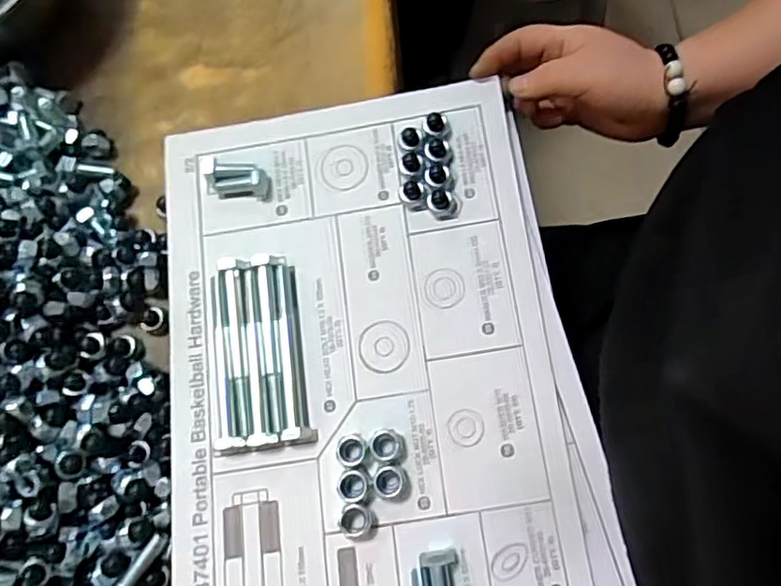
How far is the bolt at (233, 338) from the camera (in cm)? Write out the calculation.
Edge pixels: (230, 259), (237, 437)
Actual span ≈ 10.5 cm
Apparent span = √((237 - 230)² + (437 - 259)²) = 178 px
Focal length ≈ 640 px
Distance from the camera = focal length · actual span / apparent span = 640 · 10.5 / 178 = 37.8 cm
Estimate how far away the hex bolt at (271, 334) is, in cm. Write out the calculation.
Edge pixels: (266, 254), (273, 435)
Actual span ≈ 10.7 cm
Apparent span = √((273 - 266)² + (435 - 254)²) = 181 px
Distance from the camera = focal length · actual span / apparent span = 640 · 10.7 / 181 = 37.8 cm
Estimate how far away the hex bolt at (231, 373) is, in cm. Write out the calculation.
Edge pixels: (229, 269), (229, 453)
Actual span ≈ 10.9 cm
Apparent span = 453 - 269 = 184 px
Distance from the camera = focal length · actual span / apparent span = 640 · 10.9 / 184 = 37.9 cm
